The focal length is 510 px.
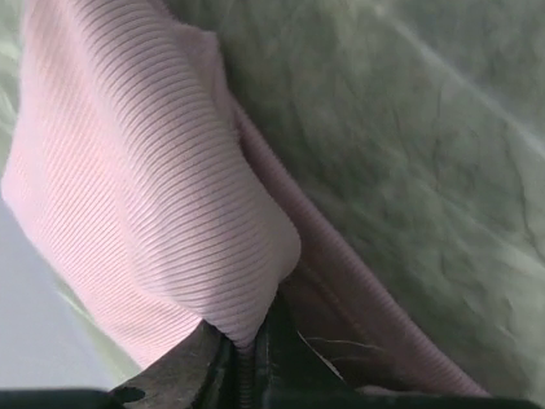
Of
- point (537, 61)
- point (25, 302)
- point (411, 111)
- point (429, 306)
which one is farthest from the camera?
point (25, 302)

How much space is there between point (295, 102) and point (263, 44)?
17mm

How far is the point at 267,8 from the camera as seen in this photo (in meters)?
0.125

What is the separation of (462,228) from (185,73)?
0.077 m

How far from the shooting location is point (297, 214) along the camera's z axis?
147 mm

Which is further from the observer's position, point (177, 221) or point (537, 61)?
point (177, 221)

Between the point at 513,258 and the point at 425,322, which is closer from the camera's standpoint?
the point at 513,258

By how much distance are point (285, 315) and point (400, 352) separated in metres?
0.047

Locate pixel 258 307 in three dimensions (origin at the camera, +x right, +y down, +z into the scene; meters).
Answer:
(-0.003, 0.025, 0.122)

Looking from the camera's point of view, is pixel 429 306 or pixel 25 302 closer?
pixel 429 306

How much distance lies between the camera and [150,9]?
131 mm

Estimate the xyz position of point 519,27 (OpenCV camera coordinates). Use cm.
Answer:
(4.4, -3.1, 9.2)

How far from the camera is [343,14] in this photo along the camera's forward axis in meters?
0.113

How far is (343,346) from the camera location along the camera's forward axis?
0.515 ft

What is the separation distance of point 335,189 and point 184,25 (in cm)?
5.9

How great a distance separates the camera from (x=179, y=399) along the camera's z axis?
0.234ft

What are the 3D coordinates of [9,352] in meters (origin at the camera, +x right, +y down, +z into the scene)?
(-0.198, 0.112, 0.374)

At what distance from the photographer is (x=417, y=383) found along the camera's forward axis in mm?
145

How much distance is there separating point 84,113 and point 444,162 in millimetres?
109

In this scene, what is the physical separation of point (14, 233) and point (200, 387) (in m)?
0.328

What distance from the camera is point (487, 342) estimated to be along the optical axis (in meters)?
0.133

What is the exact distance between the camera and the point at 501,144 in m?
0.104

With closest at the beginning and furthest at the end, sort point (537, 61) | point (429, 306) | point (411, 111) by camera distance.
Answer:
point (537, 61) < point (411, 111) < point (429, 306)
